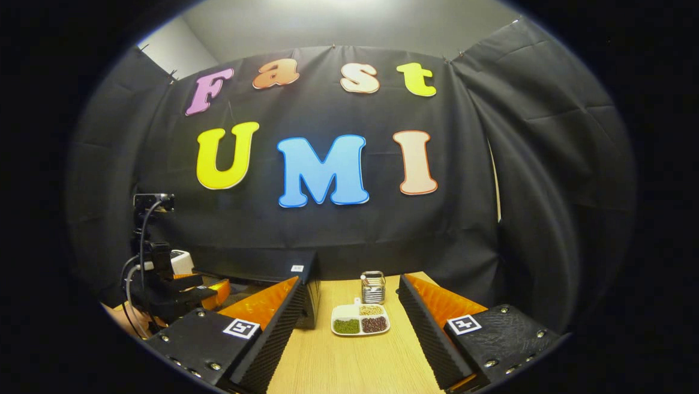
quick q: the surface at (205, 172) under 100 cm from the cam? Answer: yes
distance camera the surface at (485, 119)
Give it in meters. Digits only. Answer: 0.695
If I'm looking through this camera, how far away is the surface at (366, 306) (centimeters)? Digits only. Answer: 46.3
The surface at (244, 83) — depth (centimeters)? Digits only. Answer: 69.1
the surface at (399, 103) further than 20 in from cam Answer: yes
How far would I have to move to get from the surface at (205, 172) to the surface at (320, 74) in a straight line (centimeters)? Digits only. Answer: 71.8
